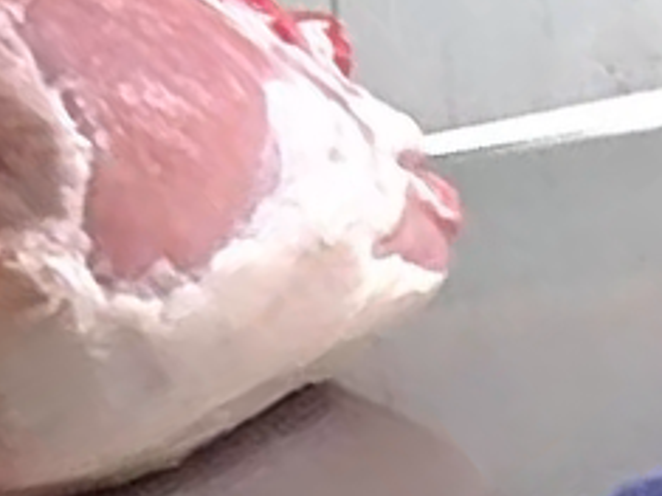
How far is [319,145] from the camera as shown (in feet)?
1.940

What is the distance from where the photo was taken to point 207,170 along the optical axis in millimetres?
542

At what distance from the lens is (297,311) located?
0.598 m

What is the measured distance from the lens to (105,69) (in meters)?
0.524

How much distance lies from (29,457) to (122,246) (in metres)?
0.093

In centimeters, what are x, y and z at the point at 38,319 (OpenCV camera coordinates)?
(-8.7, 2.1, 50.3)

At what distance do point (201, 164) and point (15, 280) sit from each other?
0.075 m

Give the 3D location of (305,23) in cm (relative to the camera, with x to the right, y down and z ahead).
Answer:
(-1.1, -10.0, 76.2)

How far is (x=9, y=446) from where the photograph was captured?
0.555m

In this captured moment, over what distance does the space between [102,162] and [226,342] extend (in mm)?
82

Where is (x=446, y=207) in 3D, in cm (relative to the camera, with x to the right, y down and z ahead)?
(4.8, -1.7, 71.0)

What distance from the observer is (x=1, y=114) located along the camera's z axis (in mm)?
509

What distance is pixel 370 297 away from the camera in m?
0.642

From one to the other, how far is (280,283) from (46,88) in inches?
4.22

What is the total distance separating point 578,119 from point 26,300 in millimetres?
1095

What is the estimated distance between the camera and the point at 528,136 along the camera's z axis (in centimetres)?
149.7

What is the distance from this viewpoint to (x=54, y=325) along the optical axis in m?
0.506
